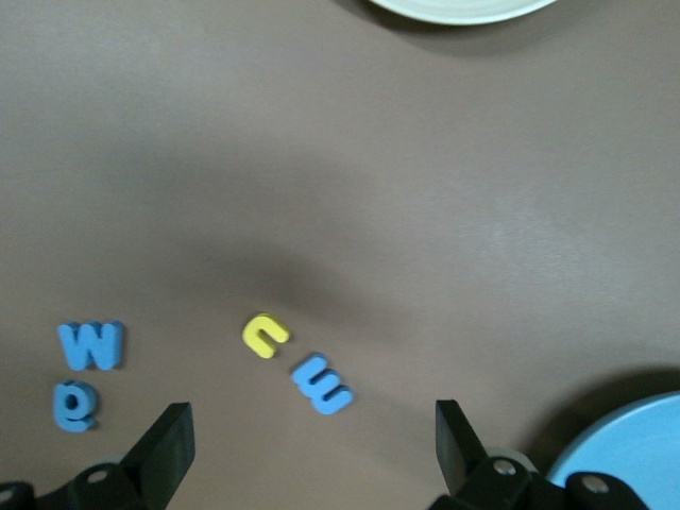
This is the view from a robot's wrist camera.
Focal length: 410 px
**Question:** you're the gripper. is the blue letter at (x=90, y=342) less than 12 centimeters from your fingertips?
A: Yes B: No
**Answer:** B

